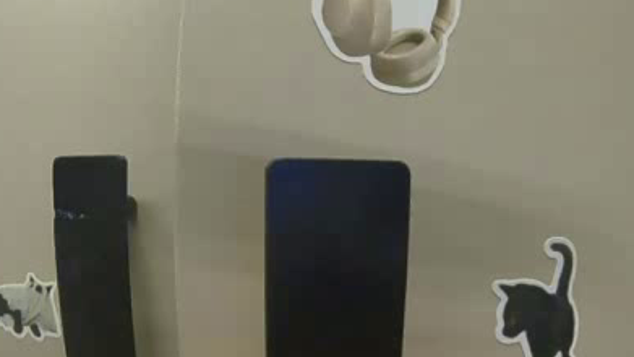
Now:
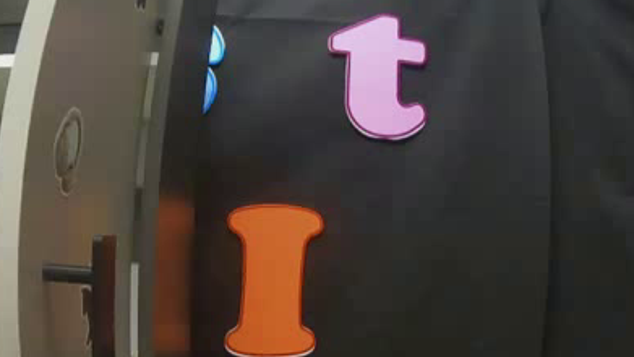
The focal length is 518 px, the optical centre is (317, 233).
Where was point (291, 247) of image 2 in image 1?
hidden
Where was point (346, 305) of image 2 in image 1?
hidden
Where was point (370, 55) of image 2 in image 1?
out of view
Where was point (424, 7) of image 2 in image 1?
out of view
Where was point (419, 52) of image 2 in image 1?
out of view
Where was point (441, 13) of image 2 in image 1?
out of view
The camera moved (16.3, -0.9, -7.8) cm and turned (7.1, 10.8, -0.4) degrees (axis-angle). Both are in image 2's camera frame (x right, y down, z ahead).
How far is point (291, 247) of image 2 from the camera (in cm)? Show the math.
Match in image 1: hidden, so can't triangulate
Depth ≈ 99.7 cm
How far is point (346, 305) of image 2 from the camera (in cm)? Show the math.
Match in image 1: hidden, so can't triangulate
Depth ≈ 101.3 cm
